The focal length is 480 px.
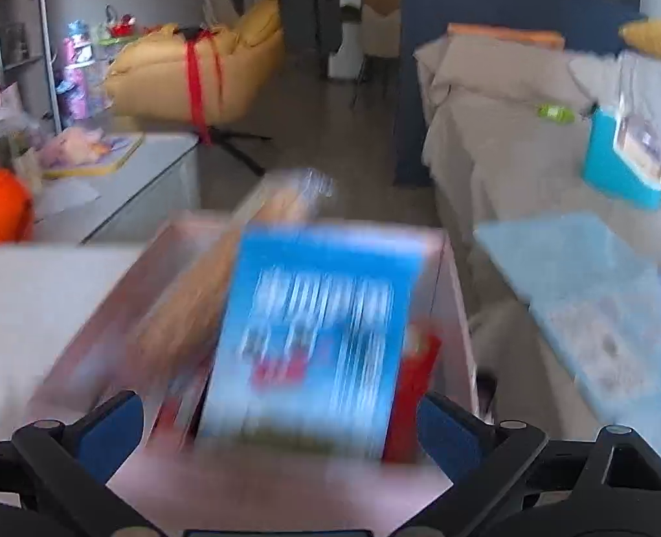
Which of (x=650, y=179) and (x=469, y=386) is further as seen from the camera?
(x=650, y=179)

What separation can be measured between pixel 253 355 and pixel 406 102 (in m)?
1.756

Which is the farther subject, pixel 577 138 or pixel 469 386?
pixel 577 138

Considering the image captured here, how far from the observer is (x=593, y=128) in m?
0.778

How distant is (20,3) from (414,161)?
7.568ft

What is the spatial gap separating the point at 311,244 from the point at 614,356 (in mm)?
385

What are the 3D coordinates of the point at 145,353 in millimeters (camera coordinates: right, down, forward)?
(-94, 43, 233)

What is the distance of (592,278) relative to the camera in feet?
1.866

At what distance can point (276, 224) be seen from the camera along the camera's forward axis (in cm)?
28.5

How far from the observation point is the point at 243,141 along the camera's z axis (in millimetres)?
2384

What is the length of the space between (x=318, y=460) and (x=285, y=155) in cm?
214.3

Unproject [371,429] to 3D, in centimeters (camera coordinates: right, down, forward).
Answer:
(1.9, 7.0, 20.3)

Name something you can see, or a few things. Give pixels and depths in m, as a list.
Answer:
- blue snack pack (311, 352): 0.219 m

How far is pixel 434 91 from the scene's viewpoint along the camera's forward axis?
1489mm

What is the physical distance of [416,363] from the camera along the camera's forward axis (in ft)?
0.903

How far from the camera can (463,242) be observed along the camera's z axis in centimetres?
107.2

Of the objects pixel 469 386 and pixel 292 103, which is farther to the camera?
pixel 292 103

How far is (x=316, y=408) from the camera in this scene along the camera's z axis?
0.209 meters
